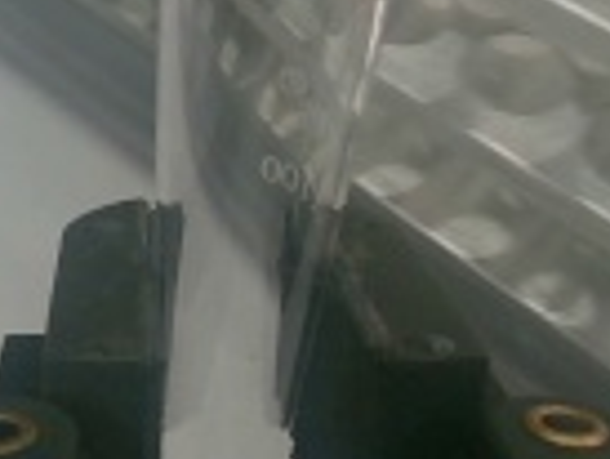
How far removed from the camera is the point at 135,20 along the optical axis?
207 mm

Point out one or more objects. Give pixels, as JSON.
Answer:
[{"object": "clear glass tube", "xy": [260, 158]}]

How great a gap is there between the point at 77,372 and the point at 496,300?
0.119m

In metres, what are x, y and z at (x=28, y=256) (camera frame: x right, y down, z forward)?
(-0.055, 0.005, 0.188)

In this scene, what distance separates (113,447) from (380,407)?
22 mm

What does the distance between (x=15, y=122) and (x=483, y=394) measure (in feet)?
0.506

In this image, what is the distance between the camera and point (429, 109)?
16.3 cm

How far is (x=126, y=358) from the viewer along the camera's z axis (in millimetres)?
75

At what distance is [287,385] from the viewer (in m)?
0.094

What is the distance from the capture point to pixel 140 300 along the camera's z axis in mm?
82

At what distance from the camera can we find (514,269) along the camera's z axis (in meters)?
0.176

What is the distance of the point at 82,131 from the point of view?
20.8 centimetres

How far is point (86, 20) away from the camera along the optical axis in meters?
0.228

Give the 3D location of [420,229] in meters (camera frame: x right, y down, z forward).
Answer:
(0.021, 0.000, 0.186)

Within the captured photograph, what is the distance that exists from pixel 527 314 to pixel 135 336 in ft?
0.371
